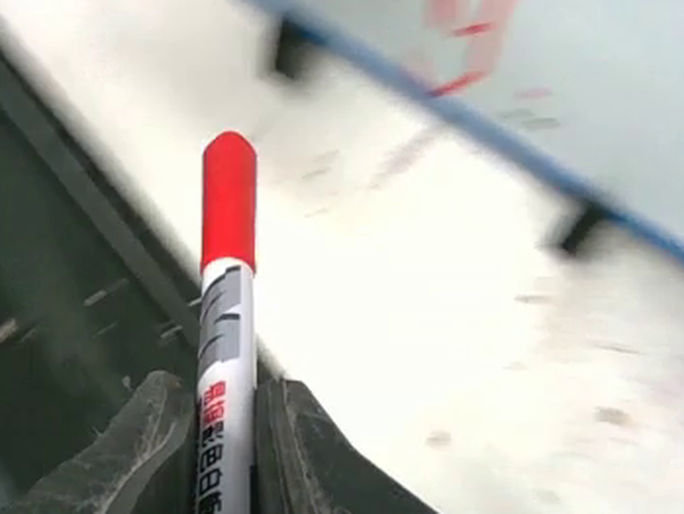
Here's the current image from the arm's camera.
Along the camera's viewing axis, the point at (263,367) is 39 centimeters out.
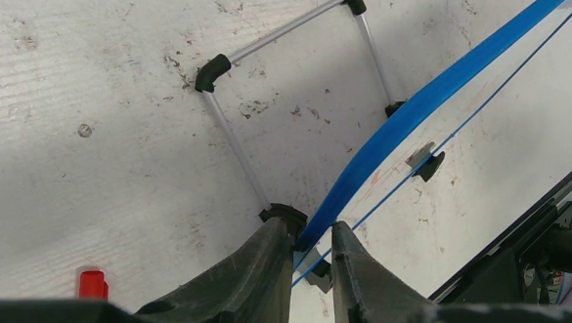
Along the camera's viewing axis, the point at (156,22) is 24 centimeters out.
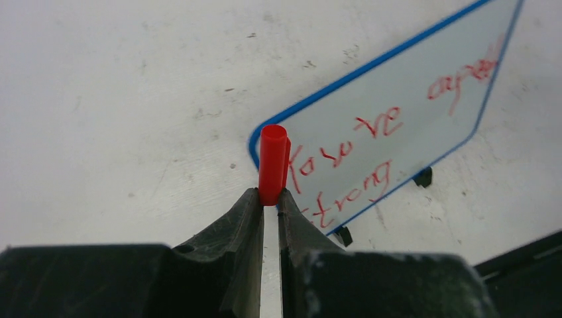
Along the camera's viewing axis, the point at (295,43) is 43 centimeters out.
